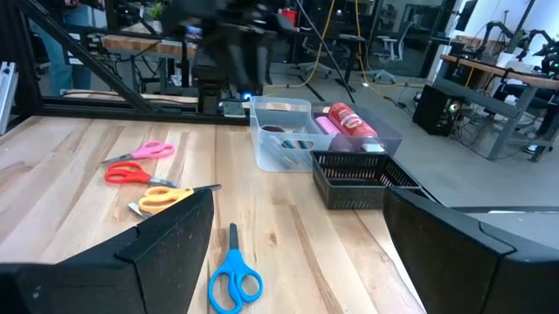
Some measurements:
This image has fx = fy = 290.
Q: Should the end effector go left or right so it's aligned with the blue scissors? Reply in plain English.
A: Should be left.
Q: in the cam frame, jaws up or down toward the blue scissors
Reply in plain English.
A: Down, as the camera sees it.
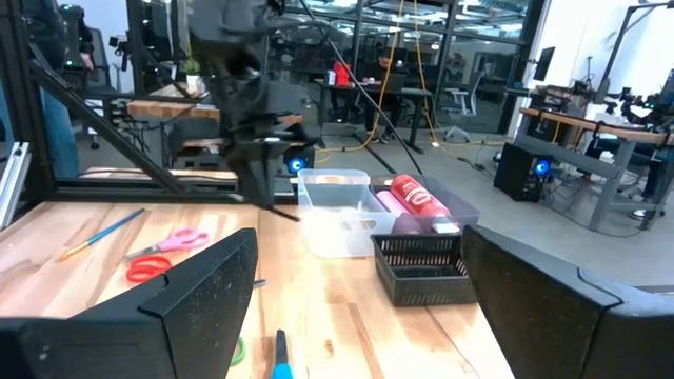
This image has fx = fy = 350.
Q: Should the end effector go left or right so it's aligned with the black tray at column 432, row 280? Reply in plain English.
A: Should be right.
Q: in the cam frame, jaws up or down toward the black tray
Reply in plain English.
A: Down, as the camera sees it.
